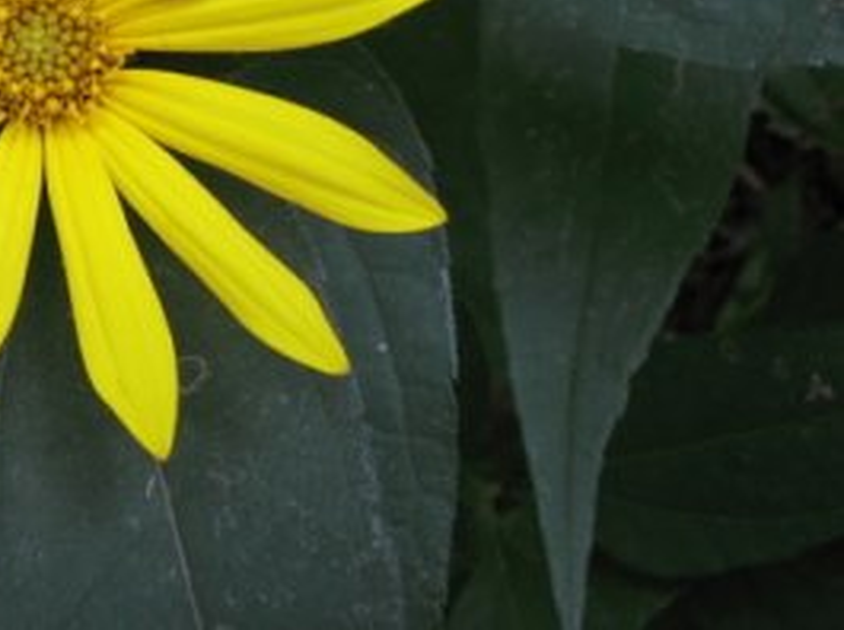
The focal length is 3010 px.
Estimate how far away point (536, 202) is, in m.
0.293
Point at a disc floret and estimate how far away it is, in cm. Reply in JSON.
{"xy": [39, 52], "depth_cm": 26.2}
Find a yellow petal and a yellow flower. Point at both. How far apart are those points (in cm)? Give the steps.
Yellow petal: pixel (275, 147), depth: about 24.8 cm
Yellow flower: pixel (62, 42), depth: about 26.3 cm
Difference across the image: about 2.0 cm
Depth difference = 26.3 - 24.8 = 1.5 cm
Distance = sqrt(difference across the image^2 + depth difference^2) = sqrt(2.0^2 + 1.5^2) = 2.5 cm
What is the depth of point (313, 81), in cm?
26.2
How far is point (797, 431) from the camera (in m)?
0.316
